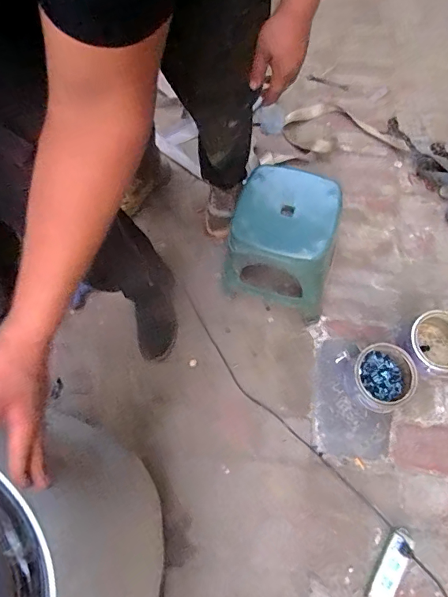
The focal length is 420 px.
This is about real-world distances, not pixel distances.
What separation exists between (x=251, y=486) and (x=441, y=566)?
1.616 ft

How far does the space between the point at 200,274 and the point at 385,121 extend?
0.923 m

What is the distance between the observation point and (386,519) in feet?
3.520

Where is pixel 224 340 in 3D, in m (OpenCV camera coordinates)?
(0.004, 0.117, 1.246)

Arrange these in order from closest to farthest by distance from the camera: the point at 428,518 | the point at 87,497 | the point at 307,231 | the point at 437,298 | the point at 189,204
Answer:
the point at 87,497 < the point at 307,231 < the point at 428,518 < the point at 437,298 < the point at 189,204

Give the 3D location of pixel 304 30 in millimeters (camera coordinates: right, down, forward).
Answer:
(124, -416, 602)

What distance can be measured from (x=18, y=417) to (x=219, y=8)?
24.89 inches

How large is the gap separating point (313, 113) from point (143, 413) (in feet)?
3.810

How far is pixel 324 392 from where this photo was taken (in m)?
1.184

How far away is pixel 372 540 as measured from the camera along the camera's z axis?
1056mm

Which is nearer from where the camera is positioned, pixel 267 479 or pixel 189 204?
pixel 267 479

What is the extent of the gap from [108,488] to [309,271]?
60.7 cm

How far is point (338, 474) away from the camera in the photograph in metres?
1.114

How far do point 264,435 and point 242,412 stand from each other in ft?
0.278

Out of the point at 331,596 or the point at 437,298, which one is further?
the point at 437,298

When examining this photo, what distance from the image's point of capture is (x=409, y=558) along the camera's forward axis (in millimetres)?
1005

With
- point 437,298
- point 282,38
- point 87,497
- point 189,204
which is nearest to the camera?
point 282,38

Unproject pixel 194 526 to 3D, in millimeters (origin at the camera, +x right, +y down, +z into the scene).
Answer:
(-69, 561, 1105)

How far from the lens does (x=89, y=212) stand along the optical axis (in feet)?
1.330

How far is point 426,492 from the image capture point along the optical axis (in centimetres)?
109.0

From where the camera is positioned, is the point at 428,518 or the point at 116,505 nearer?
the point at 116,505

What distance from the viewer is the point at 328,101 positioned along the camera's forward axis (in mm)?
1568

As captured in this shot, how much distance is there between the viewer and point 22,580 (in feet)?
1.484
